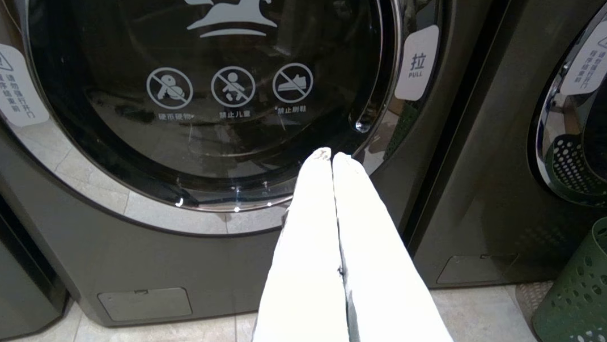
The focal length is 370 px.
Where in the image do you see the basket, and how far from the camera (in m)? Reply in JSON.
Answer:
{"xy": [603, 297], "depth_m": 0.638}

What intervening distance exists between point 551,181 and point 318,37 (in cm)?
49.9

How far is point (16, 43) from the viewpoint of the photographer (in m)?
0.374

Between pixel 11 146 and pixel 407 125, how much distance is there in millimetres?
525

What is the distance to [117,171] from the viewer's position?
49.3 cm

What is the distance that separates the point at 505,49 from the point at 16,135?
0.639 m

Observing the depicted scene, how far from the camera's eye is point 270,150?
0.541m

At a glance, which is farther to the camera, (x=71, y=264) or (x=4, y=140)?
(x=71, y=264)

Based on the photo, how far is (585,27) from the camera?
1.575 ft

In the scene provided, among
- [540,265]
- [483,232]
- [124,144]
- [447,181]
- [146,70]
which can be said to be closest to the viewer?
[146,70]

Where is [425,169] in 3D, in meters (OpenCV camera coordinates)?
(0.217, -0.002, 0.660)

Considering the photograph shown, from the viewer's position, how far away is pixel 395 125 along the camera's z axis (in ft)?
1.793

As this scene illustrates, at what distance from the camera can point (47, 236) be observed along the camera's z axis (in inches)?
22.06

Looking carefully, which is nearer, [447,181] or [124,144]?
[124,144]

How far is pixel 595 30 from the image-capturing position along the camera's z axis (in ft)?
1.578

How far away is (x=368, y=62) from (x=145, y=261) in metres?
0.483

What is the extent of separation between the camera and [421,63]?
1.609ft

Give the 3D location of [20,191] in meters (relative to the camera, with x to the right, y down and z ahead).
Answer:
(-0.389, 0.029, 0.499)
